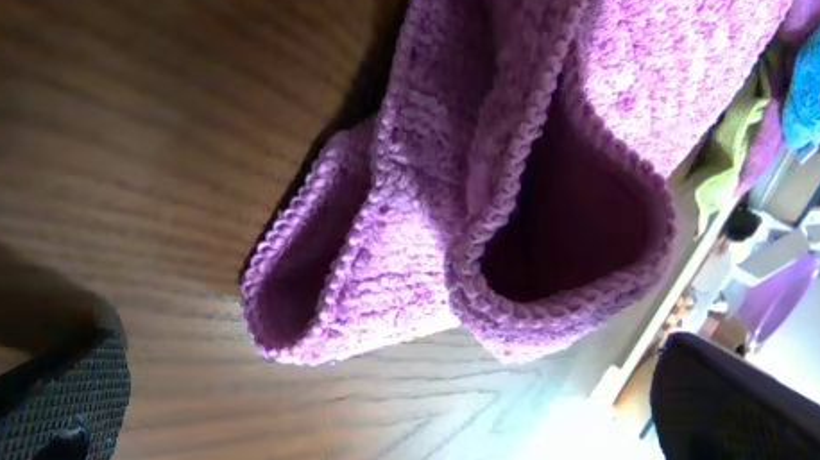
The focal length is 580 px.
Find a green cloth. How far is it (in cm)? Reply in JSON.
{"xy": [713, 174], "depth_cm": 47.9}
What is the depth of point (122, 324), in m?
0.098
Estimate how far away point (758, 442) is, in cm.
6.8
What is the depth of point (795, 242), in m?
1.201
